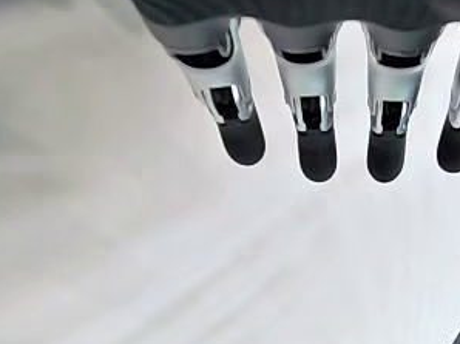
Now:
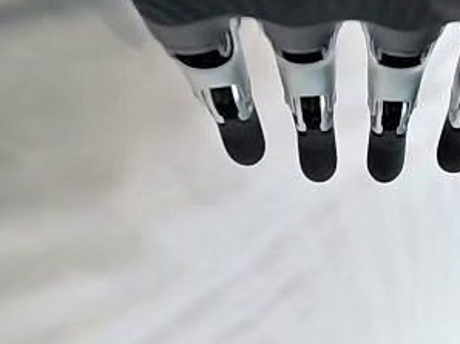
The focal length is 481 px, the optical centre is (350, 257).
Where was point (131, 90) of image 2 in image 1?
[93, 81]
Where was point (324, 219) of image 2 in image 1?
[310, 209]
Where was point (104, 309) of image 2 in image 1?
[74, 309]
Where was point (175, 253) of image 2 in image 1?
[149, 250]
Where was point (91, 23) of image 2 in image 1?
[46, 10]
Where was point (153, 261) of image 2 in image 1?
[125, 259]
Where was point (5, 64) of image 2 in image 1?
out of view
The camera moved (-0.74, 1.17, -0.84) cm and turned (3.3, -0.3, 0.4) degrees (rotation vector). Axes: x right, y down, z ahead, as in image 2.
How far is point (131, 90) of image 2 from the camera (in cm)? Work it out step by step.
Same point in image 1: (93, 81)
Lens distortion: small
Without the rotation = (93, 81) rotated by (-3.3, 0.3, -0.4) degrees = (100, 114)
Shift in x = 100 - 131 = -31 px
Pixels from centre = 100 - 350 = -250 px
Depth = (focal length * move right - pixels from centre * move ahead) / shift = (481 * (-0.74) - (-250) * (-0.84)) / (-31) = (-355.94 - 210) / (-31) = -565.94 / (-31) = 18.3 cm
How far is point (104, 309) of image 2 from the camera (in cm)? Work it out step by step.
Same point in image 1: (74, 309)
Lens distortion: small
Without the rotation = (74, 309) rotated by (-3.3, 0.3, -0.4) degrees = (76, 339)
Shift in y = 339 - 309 = 30 px
Pixels from centre = 339 - 257 = 82 px
Depth = (focal length * move down - pixels from centre * move ahead) / shift = (481 * 1.17 - 82 * (-0.84)) / 30 = (562.77 - (-68.88)) / 30 = 631.65 / 30 = 21.1 cm
